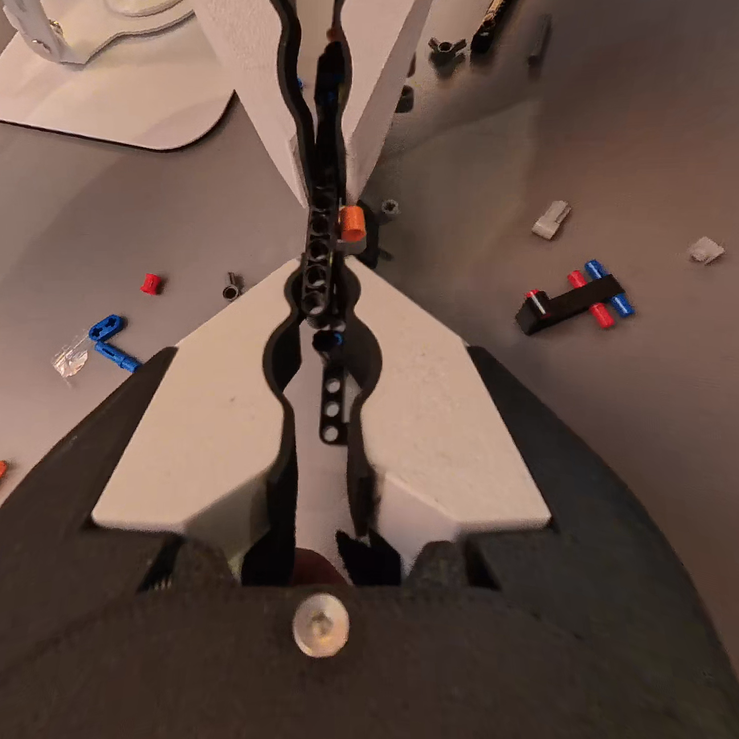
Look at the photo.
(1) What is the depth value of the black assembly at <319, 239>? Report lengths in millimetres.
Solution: 121 mm or so.
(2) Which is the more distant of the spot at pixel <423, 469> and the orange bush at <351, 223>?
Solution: I think the orange bush at <351, 223>.
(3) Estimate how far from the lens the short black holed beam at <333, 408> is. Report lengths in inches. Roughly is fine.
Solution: I'd estimate 7 in.
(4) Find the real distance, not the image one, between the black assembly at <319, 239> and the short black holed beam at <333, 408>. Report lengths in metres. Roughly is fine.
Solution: ~0.07 m
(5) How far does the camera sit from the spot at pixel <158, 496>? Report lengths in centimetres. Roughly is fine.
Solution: It's roughly 7 cm from the lens.
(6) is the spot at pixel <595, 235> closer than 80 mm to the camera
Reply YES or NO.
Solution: NO
